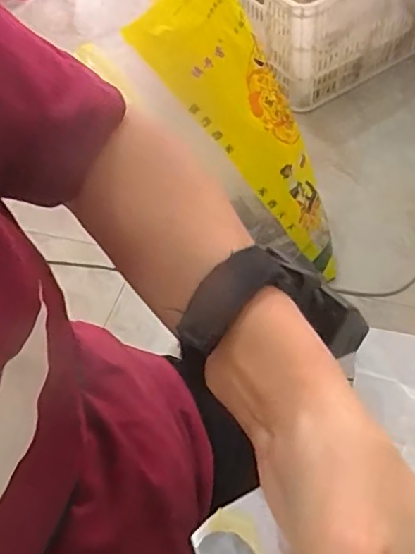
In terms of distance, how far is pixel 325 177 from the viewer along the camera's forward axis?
139.3cm

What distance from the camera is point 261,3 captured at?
54.59 inches

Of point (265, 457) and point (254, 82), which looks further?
point (254, 82)

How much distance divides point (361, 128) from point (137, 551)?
1304 millimetres

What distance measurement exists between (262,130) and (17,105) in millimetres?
771

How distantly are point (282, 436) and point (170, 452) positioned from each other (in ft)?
0.681

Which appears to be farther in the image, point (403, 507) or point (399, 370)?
point (399, 370)

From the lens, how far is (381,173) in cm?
133.1

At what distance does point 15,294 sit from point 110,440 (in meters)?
0.146

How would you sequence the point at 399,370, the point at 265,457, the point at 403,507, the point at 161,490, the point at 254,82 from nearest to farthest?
1. the point at 403,507
2. the point at 265,457
3. the point at 399,370
4. the point at 161,490
5. the point at 254,82

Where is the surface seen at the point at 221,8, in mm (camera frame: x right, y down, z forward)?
(25, -411, 830)

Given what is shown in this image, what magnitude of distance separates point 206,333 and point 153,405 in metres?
0.204

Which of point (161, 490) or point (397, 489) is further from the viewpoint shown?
point (161, 490)

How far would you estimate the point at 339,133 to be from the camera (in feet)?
4.686

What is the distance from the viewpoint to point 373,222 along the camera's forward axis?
1287mm

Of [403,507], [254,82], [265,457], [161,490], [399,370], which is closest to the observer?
[403,507]

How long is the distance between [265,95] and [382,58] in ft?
2.724

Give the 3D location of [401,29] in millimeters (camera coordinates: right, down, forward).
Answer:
(579, -738, 1554)

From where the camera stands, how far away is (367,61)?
5.068 ft

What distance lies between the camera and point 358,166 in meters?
1.372

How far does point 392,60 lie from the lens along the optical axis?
62.36 inches

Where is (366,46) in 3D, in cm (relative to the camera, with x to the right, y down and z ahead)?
(45.7, -65.9, 150.0)

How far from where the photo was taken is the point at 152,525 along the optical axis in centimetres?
34.1
